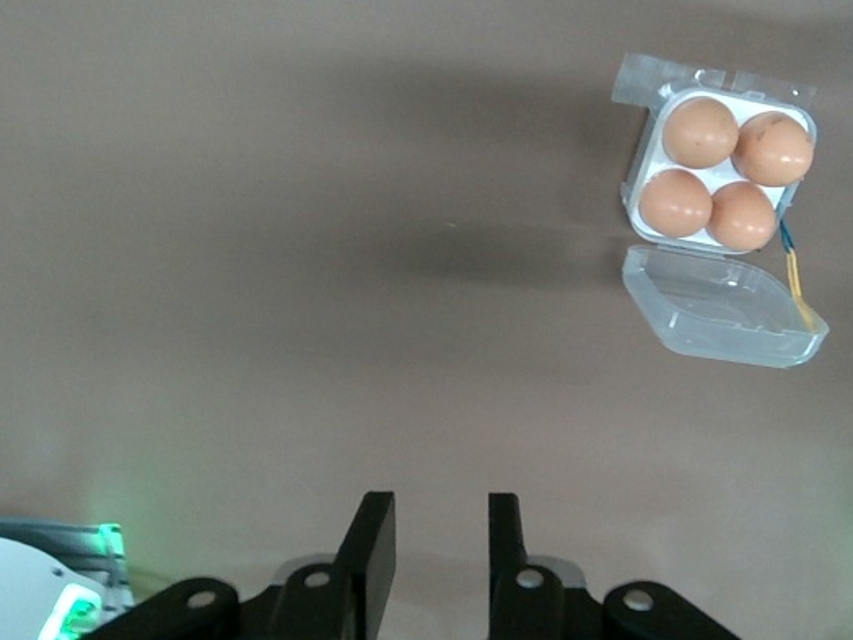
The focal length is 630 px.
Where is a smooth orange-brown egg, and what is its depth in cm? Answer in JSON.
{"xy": [676, 199], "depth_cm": 38.3}
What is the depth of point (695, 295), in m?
0.378
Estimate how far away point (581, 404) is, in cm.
52.5
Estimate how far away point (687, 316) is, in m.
0.330
